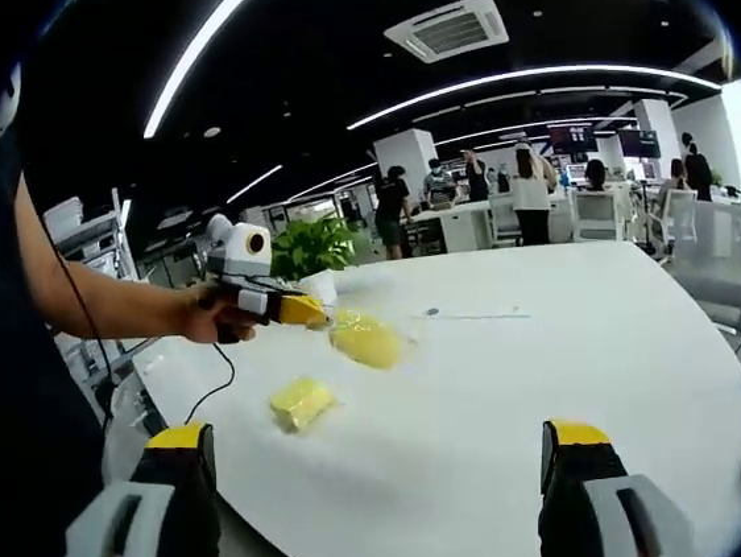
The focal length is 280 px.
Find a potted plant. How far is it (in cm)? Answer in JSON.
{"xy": [313, 250], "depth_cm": 87.2}
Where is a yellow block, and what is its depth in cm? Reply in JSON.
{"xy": [306, 396], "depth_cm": 42.2}
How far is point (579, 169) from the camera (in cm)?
222.6
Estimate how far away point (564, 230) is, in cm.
237.6
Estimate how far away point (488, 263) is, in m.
0.927
